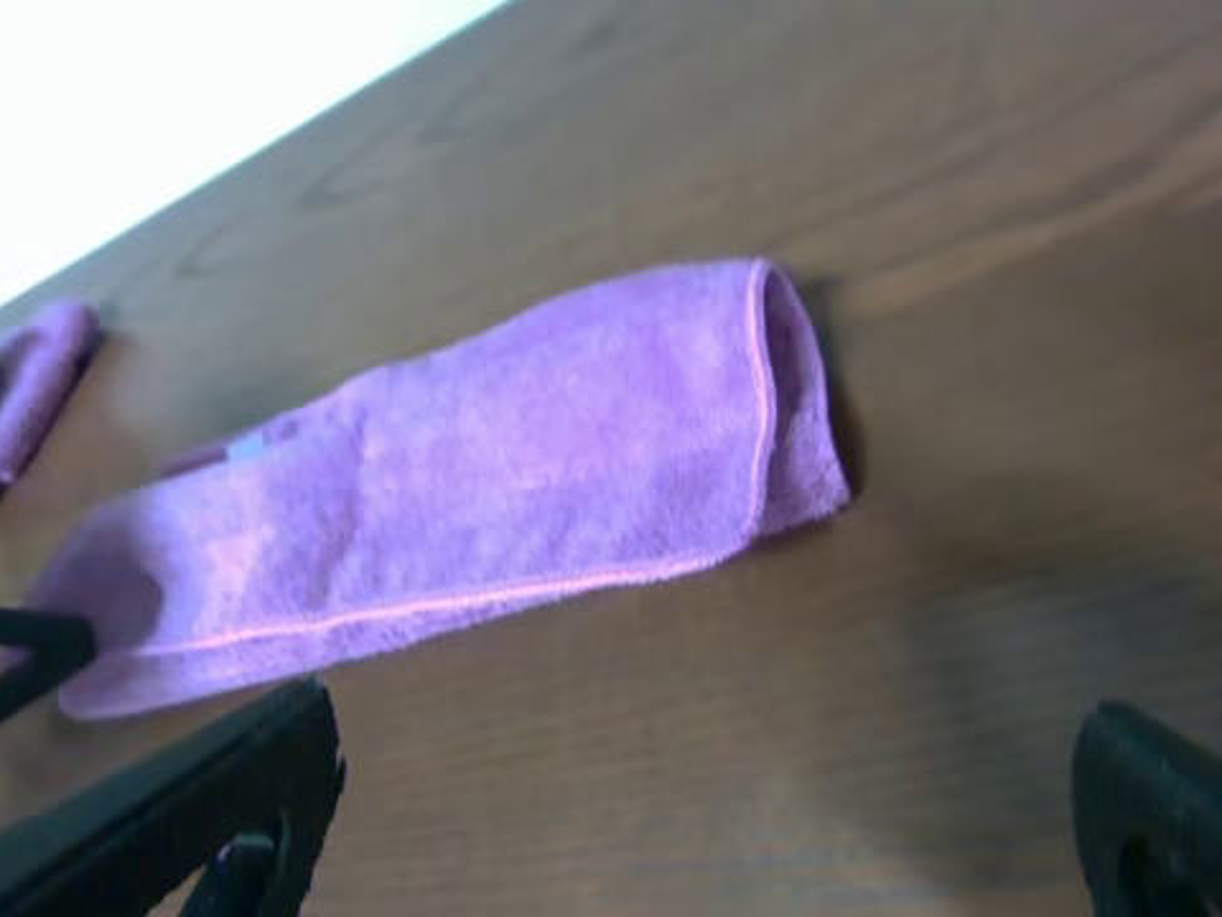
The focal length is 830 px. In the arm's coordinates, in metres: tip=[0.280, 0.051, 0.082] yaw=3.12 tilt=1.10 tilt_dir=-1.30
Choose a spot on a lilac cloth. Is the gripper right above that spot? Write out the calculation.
Lilac cloth: at (538, 467)
Spot straight below the gripper: (933, 862)
Offset right in the image ~ -0.096 m
Offset up in the image ~ 0.110 m
Image right, in the arm's axes = (cos(yaw), sin(yaw)) = (cos(3.12), sin(3.12)) = (-1.000, 0.022)
Image up, in the arm's axes = (-sin(yaw), cos(yaw)) = (-0.022, -1.000)
Move = offset right * image right + offset up * image up = -0.096 * (-1.000, 0.022) + 0.110 * (-0.022, -1.000) = (0.094, -0.112) m
Goal = tip + move = (0.280, 0.051) + (0.094, -0.112) = (0.374, -0.061) m
Length of the move = sqrt(0.094**2 + (-0.112)**2) = 0.146 m
Lined up (within 0.02 m)? 0.146 >= 0.02, so no
